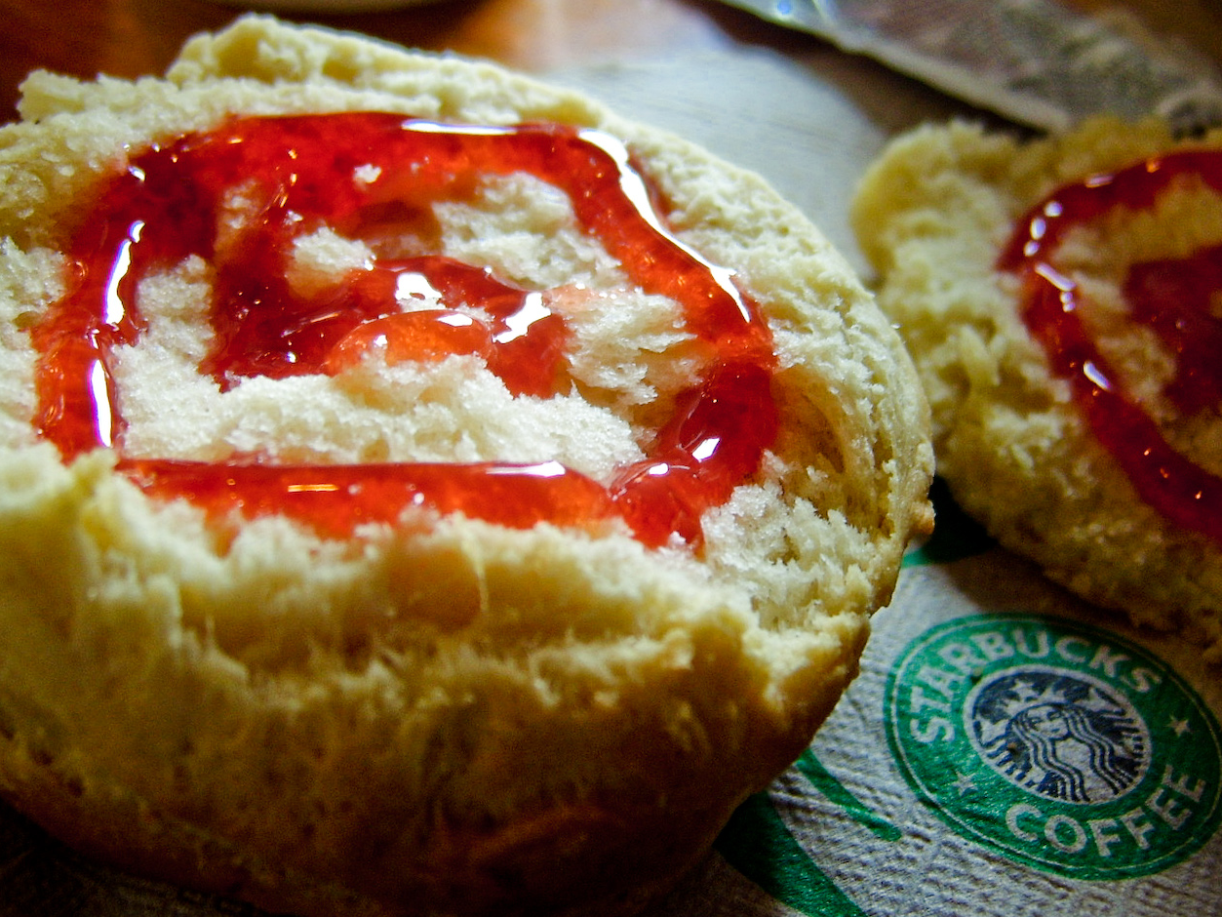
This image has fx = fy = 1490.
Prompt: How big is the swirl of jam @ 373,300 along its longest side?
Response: 54mm

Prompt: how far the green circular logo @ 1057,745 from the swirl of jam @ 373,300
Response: 67mm

